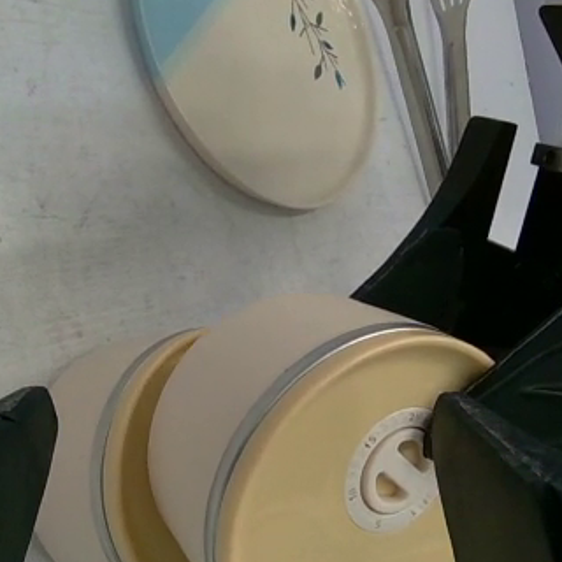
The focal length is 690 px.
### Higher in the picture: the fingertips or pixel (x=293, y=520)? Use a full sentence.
The fingertips are higher in the picture.

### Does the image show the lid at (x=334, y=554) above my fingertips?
No.

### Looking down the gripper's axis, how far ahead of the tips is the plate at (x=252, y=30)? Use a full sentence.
The along-axis distance from the fingertips to the plate at (x=252, y=30) works out to 0.315 m.

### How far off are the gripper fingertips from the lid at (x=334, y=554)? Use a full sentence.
The Euclidean distance from the gripper fingertips to the lid at (x=334, y=554) is 0.081 m.

